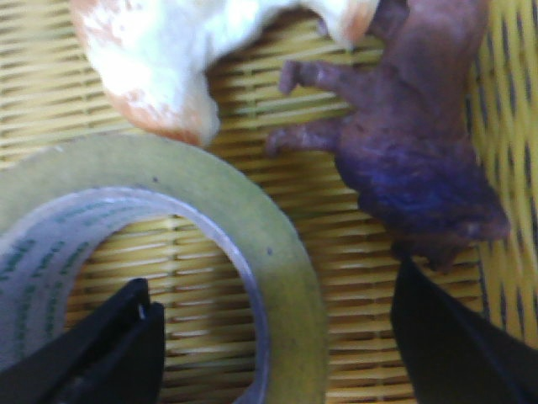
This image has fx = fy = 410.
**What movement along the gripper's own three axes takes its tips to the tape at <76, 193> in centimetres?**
left 5.4 cm; up 3.1 cm; forward 0.7 cm

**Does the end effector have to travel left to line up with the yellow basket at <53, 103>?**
yes

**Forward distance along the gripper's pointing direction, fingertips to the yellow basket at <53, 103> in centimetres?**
7.3 cm

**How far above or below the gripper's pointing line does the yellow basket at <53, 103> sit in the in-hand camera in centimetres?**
up 4.5 cm

